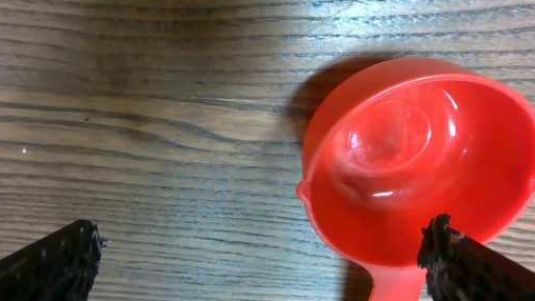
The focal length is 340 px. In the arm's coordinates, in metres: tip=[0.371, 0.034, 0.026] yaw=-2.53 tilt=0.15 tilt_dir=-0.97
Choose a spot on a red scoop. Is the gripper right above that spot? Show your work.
Red scoop: pixel (423, 155)
Where the gripper would land: (264, 184)
Error right in the image ≈ 0.056 m
Error up in the image ≈ 0.015 m
Image right, in the arm's axes = (cos(yaw), sin(yaw)) = (cos(-2.53), sin(-2.53)) = (-0.819, -0.574)
Image up, in the arm's axes = (-sin(yaw), cos(yaw)) = (0.574, -0.819)
Move = error right × image right + error up × image up = 0.056 × (-0.819, -0.574) + 0.015 × (0.574, -0.819) = (-0.037, -0.044) m
New position = tip + move = (0.371, 0.034) + (-0.037, -0.044) = (0.334, -0.010) m
Length of the move = √((-0.037)² + (-0.044)²) = 0.057 m
Lined up (within 0.02 m)? 0.057 ≥ 0.02, so no
